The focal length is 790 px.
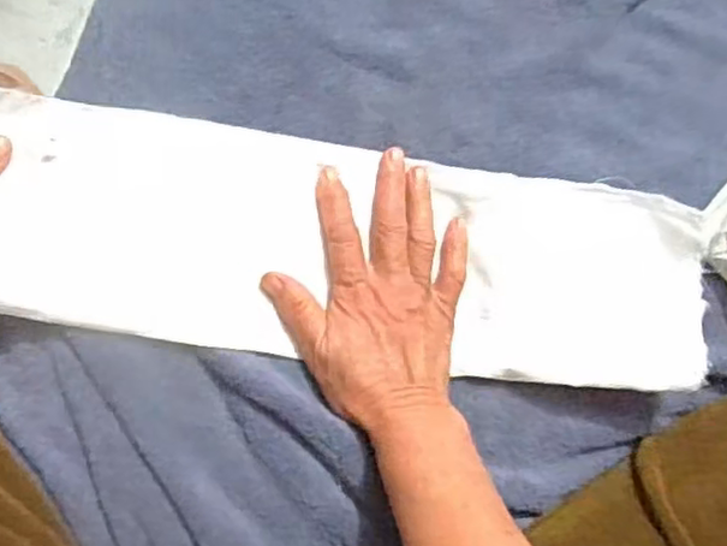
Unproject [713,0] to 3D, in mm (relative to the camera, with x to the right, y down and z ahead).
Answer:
(249, -195, 594)

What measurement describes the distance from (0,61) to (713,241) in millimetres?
791

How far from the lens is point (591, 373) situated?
503 millimetres

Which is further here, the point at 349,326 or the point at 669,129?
the point at 669,129

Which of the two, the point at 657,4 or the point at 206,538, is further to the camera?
the point at 657,4

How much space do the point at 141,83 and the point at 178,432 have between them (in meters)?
0.217

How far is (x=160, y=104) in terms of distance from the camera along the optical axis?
1.586 feet

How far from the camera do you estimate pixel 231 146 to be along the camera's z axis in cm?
49.1

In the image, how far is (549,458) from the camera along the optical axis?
0.521 metres

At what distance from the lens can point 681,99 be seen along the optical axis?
0.575 meters

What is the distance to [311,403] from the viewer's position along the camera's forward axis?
47.8cm

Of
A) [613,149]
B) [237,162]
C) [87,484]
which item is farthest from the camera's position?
[613,149]

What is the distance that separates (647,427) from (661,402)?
0.77 inches

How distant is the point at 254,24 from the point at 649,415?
36.8 centimetres

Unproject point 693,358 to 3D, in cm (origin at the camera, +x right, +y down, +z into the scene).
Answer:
(20.1, 5.3, 50.3)

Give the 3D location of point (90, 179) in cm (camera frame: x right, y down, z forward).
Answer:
(-16.6, -5.7, 46.6)

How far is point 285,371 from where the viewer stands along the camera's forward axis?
0.478m

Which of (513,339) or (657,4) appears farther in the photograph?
(657,4)

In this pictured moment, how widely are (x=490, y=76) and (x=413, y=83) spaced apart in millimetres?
55

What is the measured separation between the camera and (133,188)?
47.3 cm

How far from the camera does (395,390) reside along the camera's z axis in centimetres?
46.1

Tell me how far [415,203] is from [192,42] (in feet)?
0.568

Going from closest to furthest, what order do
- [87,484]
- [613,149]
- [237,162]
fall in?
[87,484] < [237,162] < [613,149]
